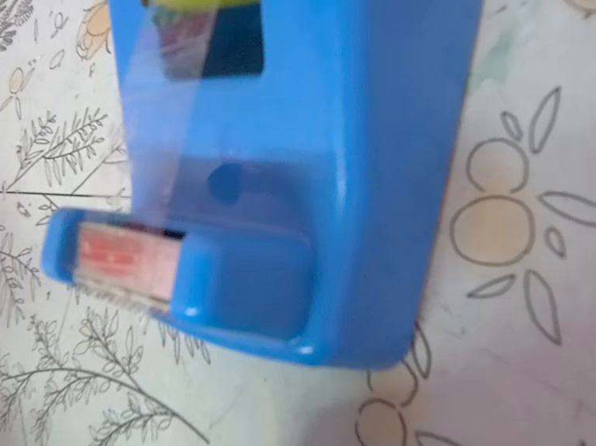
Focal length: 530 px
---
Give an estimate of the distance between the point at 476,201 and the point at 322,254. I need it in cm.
3.2 centimetres
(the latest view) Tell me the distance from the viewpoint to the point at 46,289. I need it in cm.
15.7 centimetres
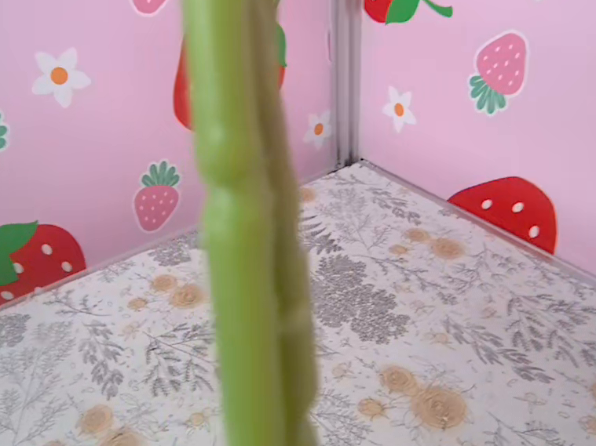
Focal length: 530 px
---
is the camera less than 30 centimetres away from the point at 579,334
No
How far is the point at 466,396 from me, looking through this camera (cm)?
46.1 centimetres
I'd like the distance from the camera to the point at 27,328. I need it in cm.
55.0 centimetres
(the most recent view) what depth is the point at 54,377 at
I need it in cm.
49.5 centimetres
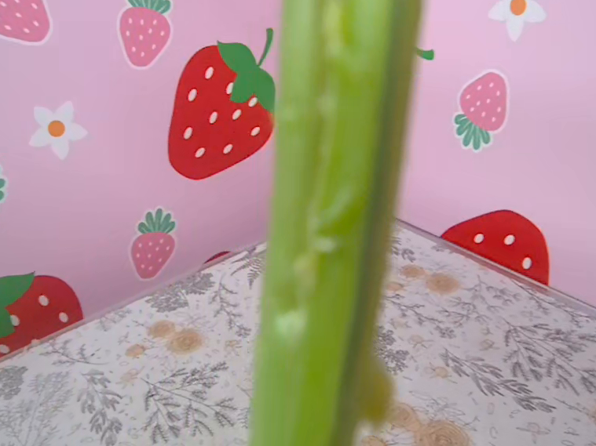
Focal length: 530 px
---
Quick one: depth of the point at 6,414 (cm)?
50.6 centimetres
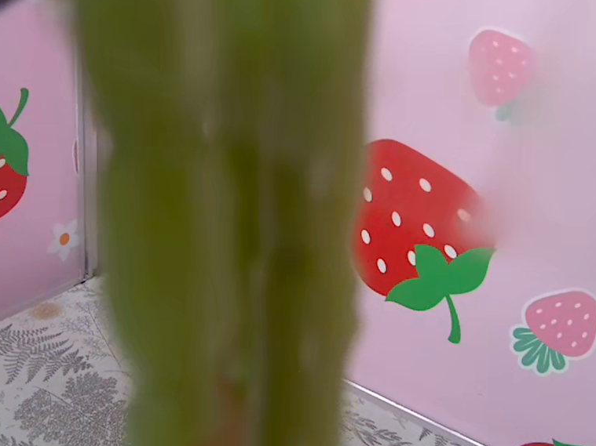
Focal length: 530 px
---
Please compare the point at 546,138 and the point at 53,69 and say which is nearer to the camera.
The point at 546,138
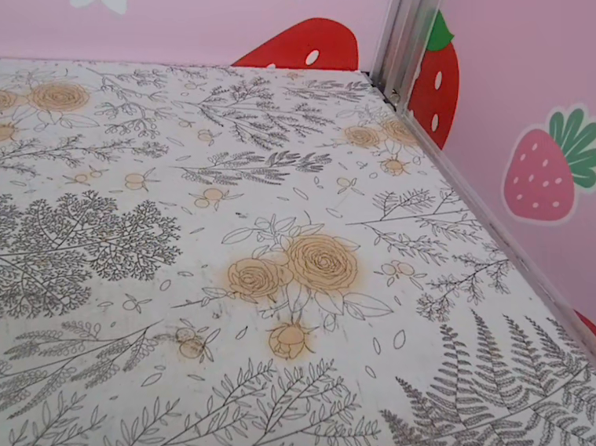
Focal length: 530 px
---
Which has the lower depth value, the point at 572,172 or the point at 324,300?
The point at 324,300
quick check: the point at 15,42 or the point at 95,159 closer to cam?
The point at 95,159
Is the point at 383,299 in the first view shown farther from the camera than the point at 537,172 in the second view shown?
No
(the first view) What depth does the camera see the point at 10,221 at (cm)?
17.5 centimetres
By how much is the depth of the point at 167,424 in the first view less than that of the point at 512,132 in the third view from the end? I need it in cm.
50.4 centimetres
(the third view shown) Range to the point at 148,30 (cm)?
63.1 centimetres
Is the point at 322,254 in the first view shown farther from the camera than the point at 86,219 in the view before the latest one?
No
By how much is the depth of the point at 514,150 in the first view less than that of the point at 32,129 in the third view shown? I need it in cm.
49.6 centimetres
